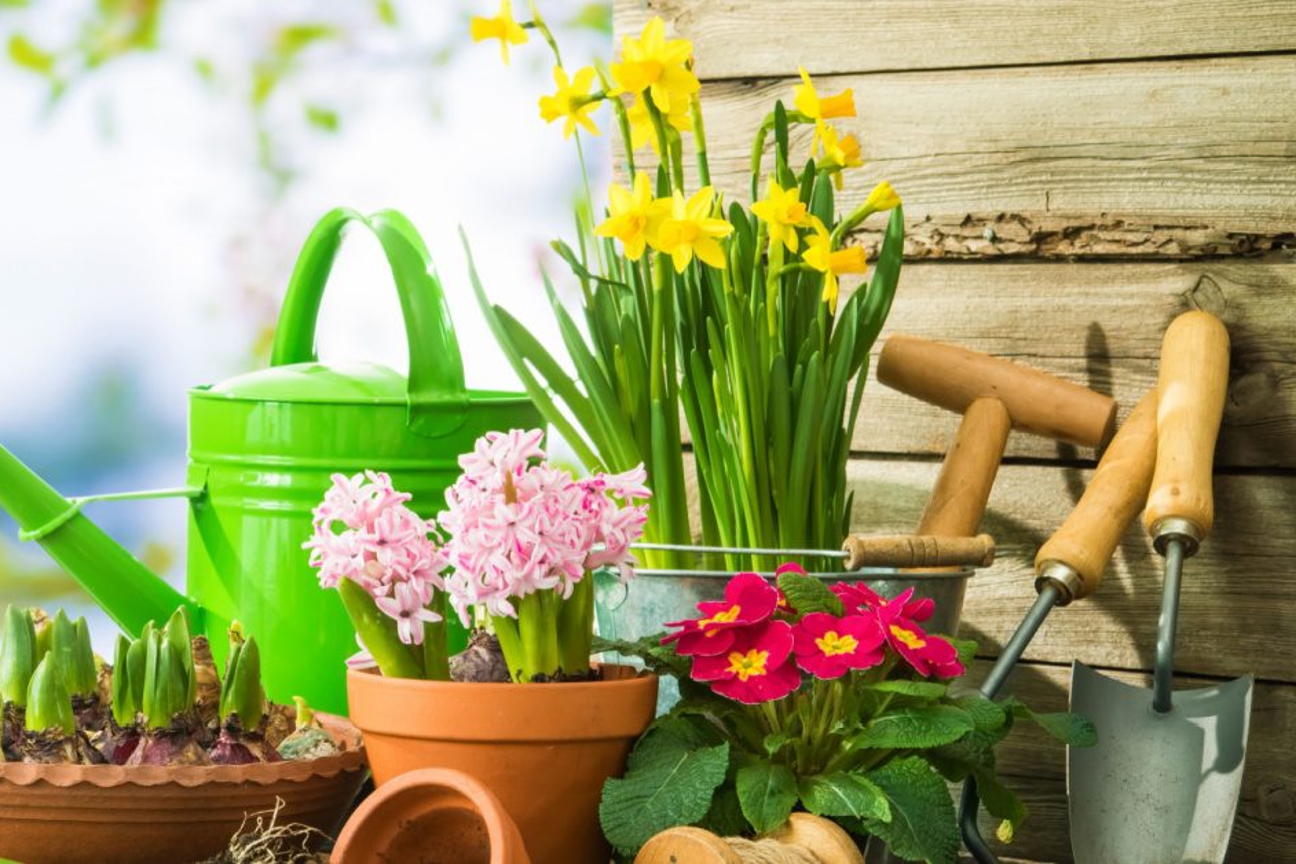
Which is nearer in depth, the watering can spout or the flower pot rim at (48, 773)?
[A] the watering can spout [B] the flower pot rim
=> B
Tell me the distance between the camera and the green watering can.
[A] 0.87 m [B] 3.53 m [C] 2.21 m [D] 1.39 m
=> D
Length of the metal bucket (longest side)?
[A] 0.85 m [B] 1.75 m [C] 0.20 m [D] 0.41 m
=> C
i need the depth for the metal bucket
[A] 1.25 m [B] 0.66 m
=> A
